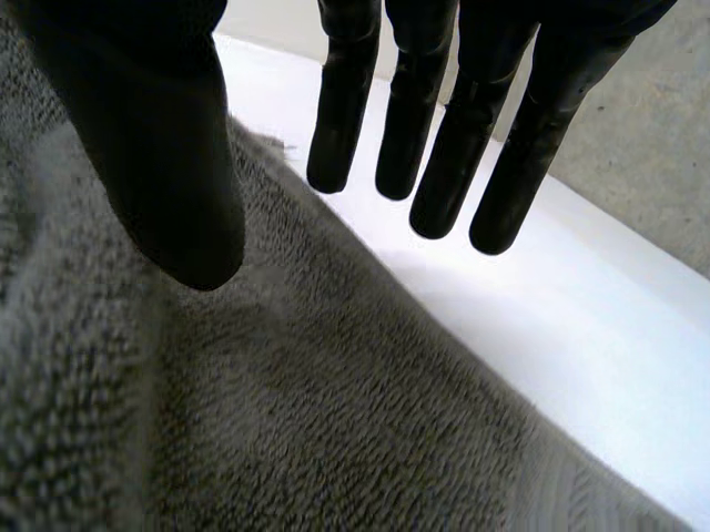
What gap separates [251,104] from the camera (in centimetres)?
41.0

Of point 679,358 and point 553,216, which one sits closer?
point 679,358

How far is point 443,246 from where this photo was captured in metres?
0.283

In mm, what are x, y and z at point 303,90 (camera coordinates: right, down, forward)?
(-56, -202, 511)

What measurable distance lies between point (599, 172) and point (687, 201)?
0.102 meters

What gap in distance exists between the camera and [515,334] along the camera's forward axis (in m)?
0.226

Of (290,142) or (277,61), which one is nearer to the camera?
(290,142)

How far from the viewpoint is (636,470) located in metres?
0.174

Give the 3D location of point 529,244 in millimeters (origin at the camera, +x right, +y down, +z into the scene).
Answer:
(140, -14, 343)

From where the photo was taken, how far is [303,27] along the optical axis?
26.08 inches

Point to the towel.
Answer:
(279, 421)

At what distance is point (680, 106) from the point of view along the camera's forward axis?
467mm

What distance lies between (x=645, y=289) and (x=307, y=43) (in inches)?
22.79

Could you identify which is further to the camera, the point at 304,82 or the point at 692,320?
the point at 304,82

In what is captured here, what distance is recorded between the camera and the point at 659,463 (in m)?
0.182

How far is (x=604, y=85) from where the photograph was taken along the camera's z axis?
0.533 metres

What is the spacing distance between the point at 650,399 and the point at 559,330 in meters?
0.053

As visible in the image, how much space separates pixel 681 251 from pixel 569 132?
0.201 metres
